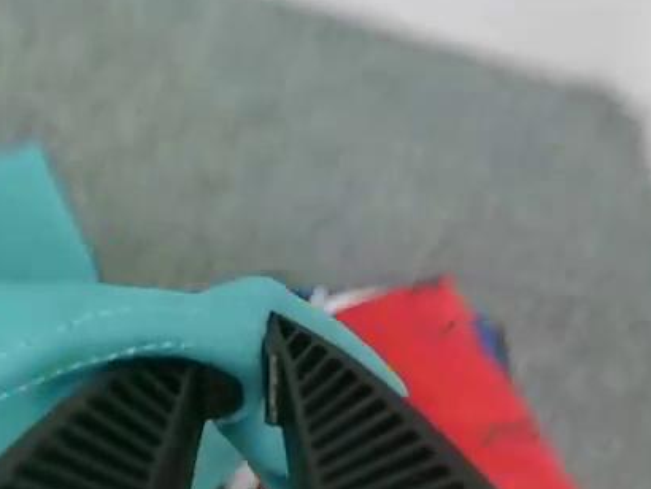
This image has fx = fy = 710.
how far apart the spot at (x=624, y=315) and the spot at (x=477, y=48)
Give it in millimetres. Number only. 252
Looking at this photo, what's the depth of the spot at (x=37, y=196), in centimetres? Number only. 38.8
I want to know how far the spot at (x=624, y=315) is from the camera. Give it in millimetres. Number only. 524
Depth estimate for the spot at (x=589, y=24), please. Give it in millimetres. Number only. 644
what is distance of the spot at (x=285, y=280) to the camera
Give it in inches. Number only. 16.8
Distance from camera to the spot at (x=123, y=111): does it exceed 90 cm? nope
